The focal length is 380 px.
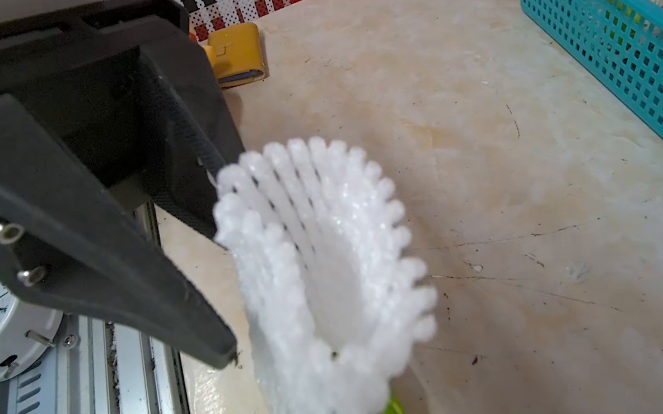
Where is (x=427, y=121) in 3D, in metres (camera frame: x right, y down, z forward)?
(0.104, -0.088, 0.411)

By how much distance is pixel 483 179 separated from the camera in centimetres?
35.8

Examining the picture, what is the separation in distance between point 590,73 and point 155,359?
1.665ft

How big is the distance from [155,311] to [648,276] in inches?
13.49

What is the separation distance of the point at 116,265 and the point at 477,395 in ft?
0.827

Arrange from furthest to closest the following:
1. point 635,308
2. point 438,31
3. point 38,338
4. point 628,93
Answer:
point 438,31 > point 628,93 > point 38,338 > point 635,308

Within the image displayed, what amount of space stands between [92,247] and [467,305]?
27.1cm

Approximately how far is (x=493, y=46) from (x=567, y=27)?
0.254 ft

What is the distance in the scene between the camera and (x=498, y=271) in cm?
30.7

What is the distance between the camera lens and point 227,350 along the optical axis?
3.83 inches

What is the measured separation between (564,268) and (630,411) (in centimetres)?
9.4

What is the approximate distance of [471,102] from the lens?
0.417m

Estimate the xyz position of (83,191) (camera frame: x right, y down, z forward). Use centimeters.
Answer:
(-5.9, -0.4, 8.9)

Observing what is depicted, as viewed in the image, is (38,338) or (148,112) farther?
(38,338)

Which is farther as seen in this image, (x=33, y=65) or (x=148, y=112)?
(x=148, y=112)

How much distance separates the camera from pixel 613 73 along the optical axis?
373mm

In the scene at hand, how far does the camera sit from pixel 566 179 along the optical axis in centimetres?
34.4

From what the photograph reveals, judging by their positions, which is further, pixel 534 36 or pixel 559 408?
pixel 534 36

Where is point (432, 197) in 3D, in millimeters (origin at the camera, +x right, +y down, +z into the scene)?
(94, -8, 355)

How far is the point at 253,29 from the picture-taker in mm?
534

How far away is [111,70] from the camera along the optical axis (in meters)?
0.110

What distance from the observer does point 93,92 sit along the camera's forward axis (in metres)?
0.109

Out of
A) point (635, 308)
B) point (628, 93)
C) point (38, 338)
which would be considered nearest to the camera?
point (635, 308)
